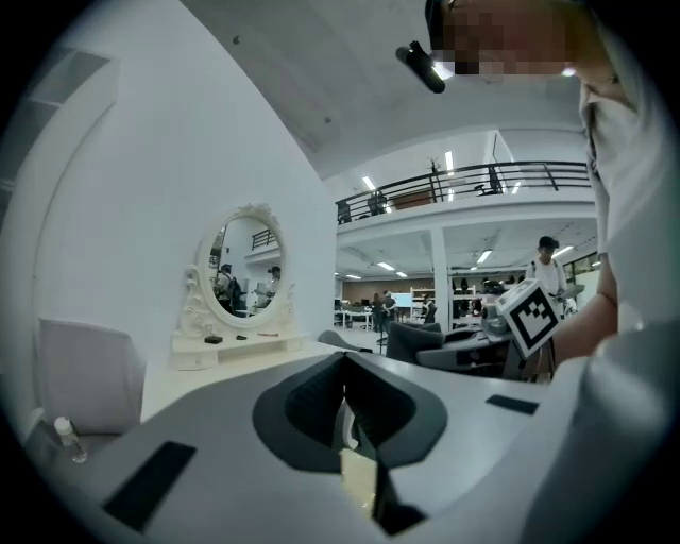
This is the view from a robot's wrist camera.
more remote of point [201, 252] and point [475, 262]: point [475, 262]
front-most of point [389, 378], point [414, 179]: point [389, 378]
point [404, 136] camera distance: 3.05 metres
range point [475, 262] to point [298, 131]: 6.11 metres
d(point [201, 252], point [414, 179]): 3.69 metres
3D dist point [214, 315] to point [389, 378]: 0.84 metres
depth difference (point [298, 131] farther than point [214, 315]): 3.12 metres
